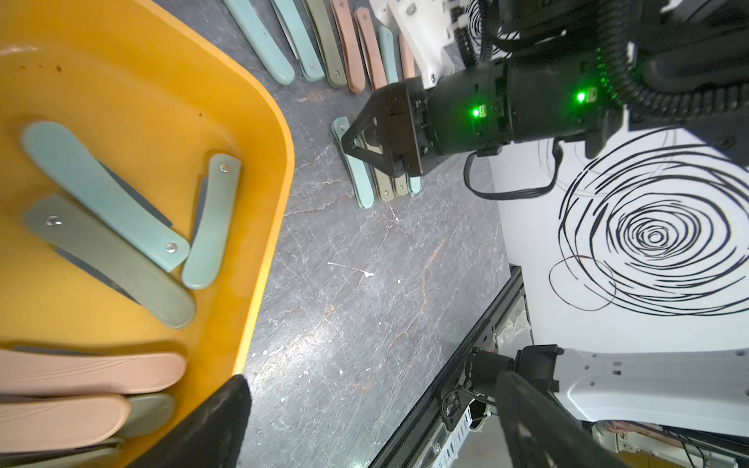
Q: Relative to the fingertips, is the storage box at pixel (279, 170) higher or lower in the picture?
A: higher
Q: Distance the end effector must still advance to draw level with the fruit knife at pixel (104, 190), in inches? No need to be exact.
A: 4in
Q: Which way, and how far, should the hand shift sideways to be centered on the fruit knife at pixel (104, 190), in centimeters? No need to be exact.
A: left 16cm
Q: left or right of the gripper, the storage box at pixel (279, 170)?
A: left
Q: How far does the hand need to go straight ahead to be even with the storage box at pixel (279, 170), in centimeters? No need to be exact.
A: 12cm
